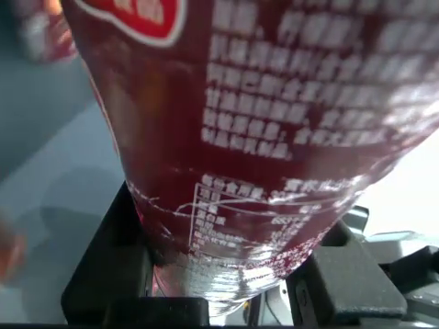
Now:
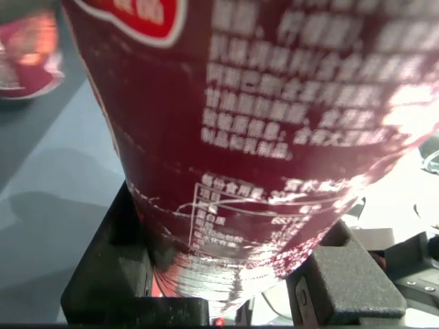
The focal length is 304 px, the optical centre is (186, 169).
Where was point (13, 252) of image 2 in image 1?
[77, 153]
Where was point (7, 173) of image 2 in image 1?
[79, 107]
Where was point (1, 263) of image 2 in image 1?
[68, 157]
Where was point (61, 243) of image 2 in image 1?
[109, 155]
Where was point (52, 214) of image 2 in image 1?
[106, 137]
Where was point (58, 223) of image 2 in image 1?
[109, 143]
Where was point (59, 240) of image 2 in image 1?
[108, 153]
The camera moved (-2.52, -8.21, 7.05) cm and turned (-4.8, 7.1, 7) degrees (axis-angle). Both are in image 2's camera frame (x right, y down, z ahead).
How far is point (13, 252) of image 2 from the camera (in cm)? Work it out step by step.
In image 1: (77, 153)
Lens distortion: small
With the camera's turn undone = (77, 153) rotated by (4.8, -7.1, -7) degrees = (29, 142)
Parallax in y = 142 - 252 = -110 px
Pixels from centre = 142 - 169 = -27 px
Depth = (focal length * move down - pixels from centre * move ahead) / parallax = (304 * (-8.21) - (-27) * 7.05) / (-110) = (-2495.84 - (-190.35)) / (-110) = -2305.49 / (-110) = 21.0 cm
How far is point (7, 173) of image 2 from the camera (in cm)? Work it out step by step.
In image 1: (79, 107)
Lens distortion: small
With the camera's turn undone = (79, 107) rotated by (4.8, -7.1, -7) degrees = (23, 93)
Parallax in y = 93 - 173 = -80 px
Pixels from centre = 93 - 169 = -76 px
Depth = (focal length * move down - pixels from centre * move ahead) / parallax = (304 * (-8.21) - (-76) * 7.05) / (-80) = (-2495.84 - (-535.8)) / (-80) = -1960.04 / (-80) = 24.5 cm
